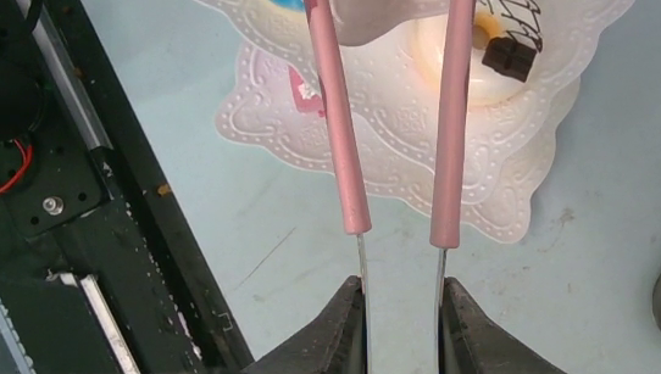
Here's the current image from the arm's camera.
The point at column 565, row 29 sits 259 mm from the camera.
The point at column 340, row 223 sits 411 mm from the camera.
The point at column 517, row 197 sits 376 mm from the camera.
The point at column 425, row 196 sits 388 mm from the camera.
